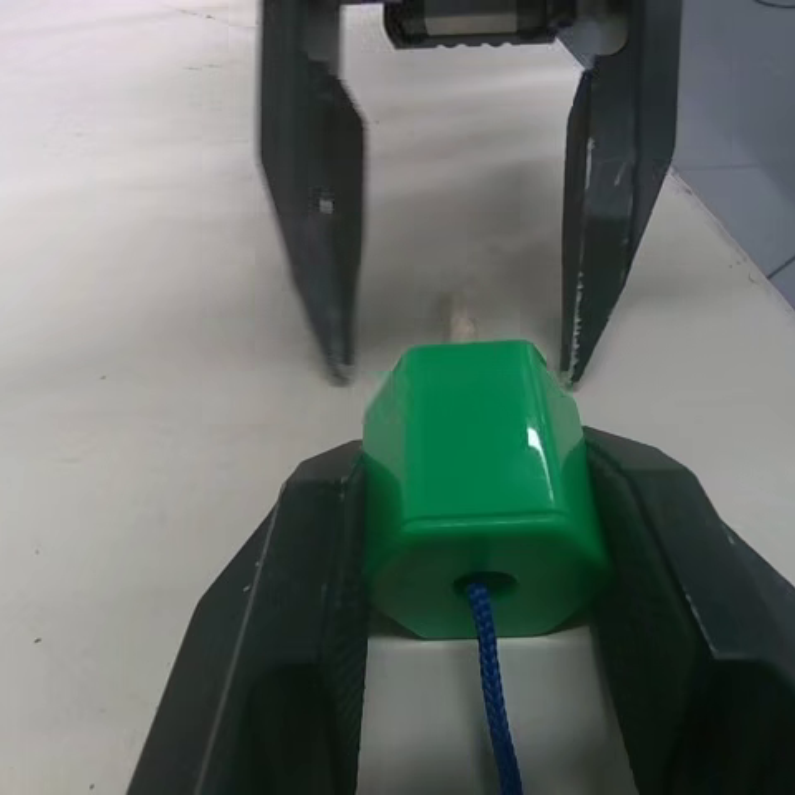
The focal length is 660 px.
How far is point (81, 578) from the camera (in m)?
0.096
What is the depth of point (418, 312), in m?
0.130
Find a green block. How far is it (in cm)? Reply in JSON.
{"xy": [481, 482], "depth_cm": 7.5}
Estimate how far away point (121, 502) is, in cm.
10.4
